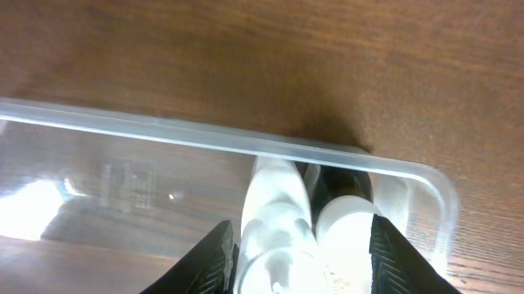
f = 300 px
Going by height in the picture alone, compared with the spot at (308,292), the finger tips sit higher.
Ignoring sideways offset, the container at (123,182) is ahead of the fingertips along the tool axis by 12 centimeters.
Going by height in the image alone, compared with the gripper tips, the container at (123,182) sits higher.
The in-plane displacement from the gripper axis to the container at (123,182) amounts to 13 centimeters left and 7 centimeters down.
